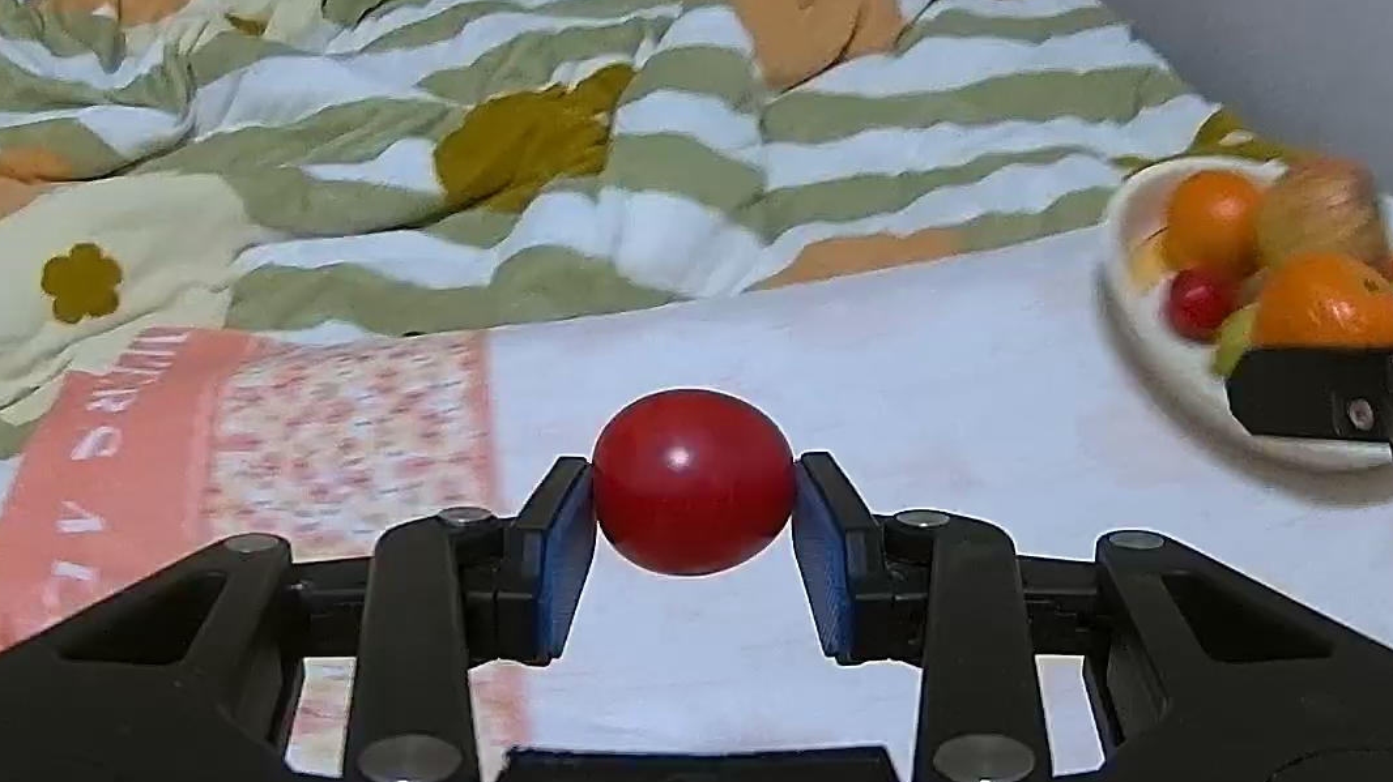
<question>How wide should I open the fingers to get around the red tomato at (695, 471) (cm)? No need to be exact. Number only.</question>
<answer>3</answer>
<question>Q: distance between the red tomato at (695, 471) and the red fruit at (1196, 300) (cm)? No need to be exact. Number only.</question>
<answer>33</answer>
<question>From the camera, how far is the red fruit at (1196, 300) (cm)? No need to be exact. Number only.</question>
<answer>38</answer>
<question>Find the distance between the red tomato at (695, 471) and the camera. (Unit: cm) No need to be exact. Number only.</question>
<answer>14</answer>
